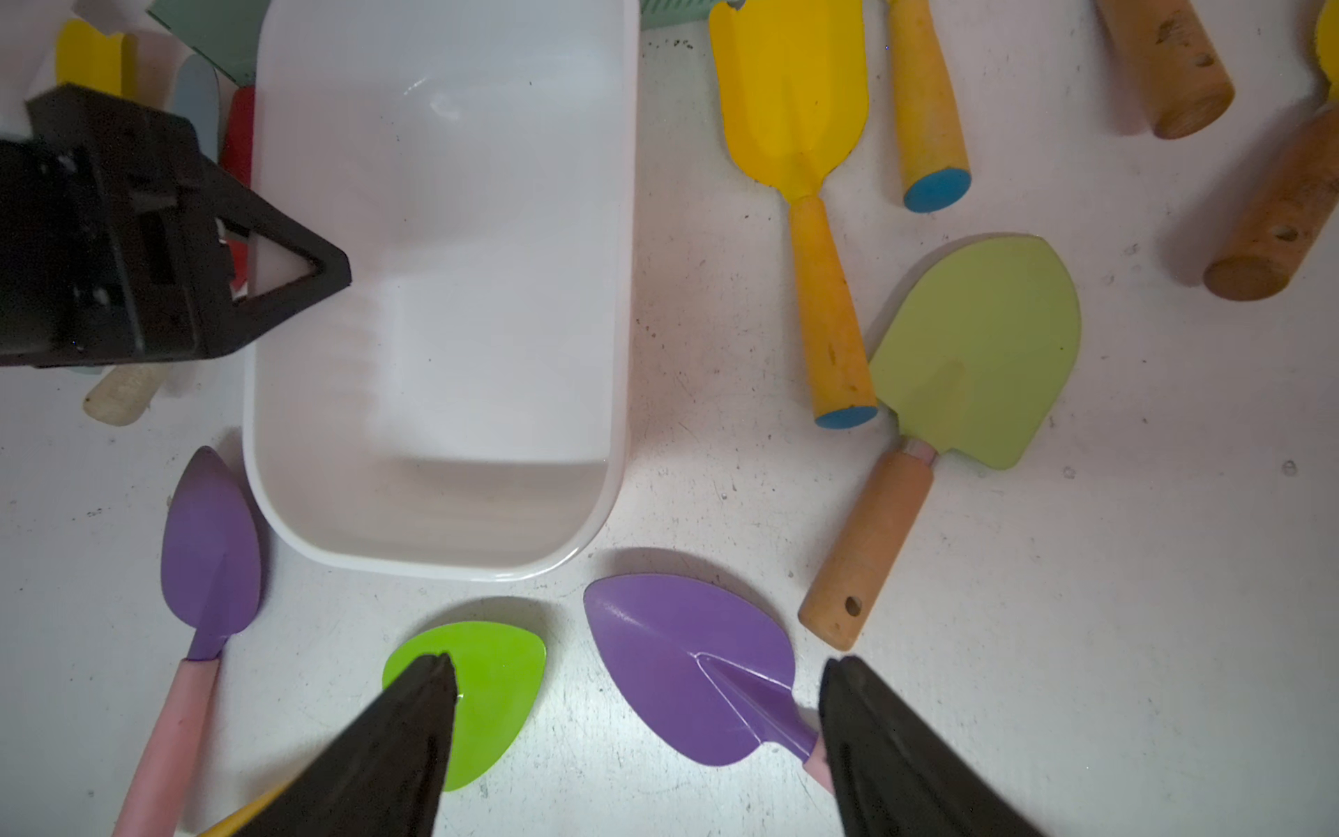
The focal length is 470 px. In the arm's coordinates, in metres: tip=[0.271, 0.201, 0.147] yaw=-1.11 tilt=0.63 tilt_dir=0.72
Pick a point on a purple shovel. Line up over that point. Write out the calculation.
Purple shovel: pixel (687, 666)
Going straight down, the gripper lands at: (700, 569)
Offset right in the image ≈ -0.006 m
Offset up in the image ≈ -0.041 m
Image right, in the arm's axes = (cos(yaw), sin(yaw)) = (cos(-1.11), sin(-1.11)) = (0.445, -0.896)
Image up, in the arm's axes = (-sin(yaw), cos(yaw)) = (0.896, 0.445)
Move = offset right × image right + offset up × image up = -0.006 × (0.445, -0.896) + (-0.041) × (0.896, 0.445) = (-0.039, -0.013) m
Goal = tip + move = (0.271, 0.201) + (-0.039, -0.013) = (0.232, 0.188) m
Distance to move = √((-0.039)² + (-0.013)²) = 0.041 m
Lined up already (within 0.02 m)? 0.041 ≥ 0.02, so no
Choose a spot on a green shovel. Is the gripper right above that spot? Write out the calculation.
Green shovel: pixel (471, 695)
Going straight down, the gripper lands at: (700, 569)
Offset right in the image ≈ -0.117 m
Offset up in the image ≈ -0.062 m
Image right, in the arm's axes = (cos(yaw), sin(yaw)) = (cos(-1.11), sin(-1.11)) = (0.445, -0.896)
Image up, in the arm's axes = (-sin(yaw), cos(yaw)) = (0.896, 0.445)
Move = offset right × image right + offset up × image up = -0.117 × (0.445, -0.896) + (-0.062) × (0.896, 0.445) = (-0.108, 0.077) m
Goal = tip + move = (0.271, 0.201) + (-0.108, 0.077) = (0.163, 0.278) m
Distance to move = √((-0.108)² + 0.077²) = 0.133 m
Lined up (within 0.02 m)? 0.133 ≥ 0.02, so no
